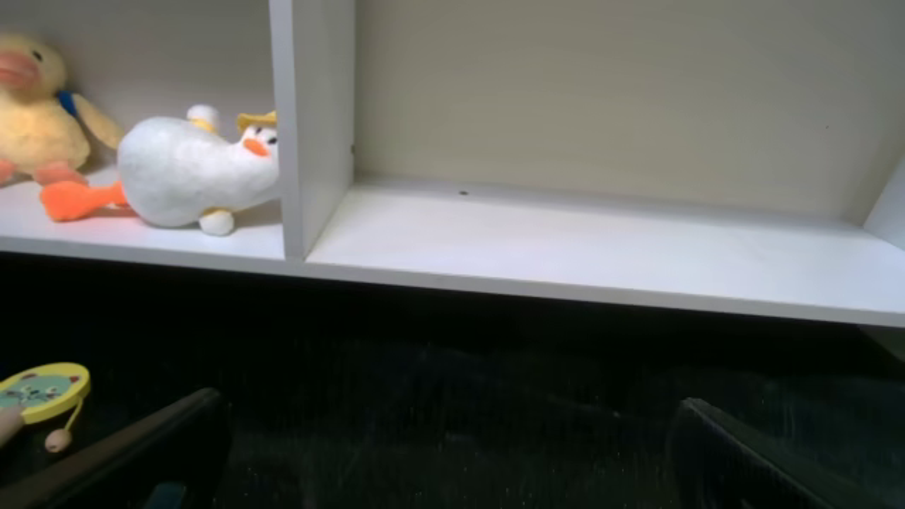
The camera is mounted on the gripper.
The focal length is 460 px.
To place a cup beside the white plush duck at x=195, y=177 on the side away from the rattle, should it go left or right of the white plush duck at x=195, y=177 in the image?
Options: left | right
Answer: right
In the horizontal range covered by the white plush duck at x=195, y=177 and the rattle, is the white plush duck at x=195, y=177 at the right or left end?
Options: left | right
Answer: right
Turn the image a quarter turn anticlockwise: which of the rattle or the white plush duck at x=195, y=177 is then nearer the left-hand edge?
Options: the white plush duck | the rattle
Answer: the white plush duck
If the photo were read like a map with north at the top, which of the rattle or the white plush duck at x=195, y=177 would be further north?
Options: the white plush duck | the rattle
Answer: the white plush duck
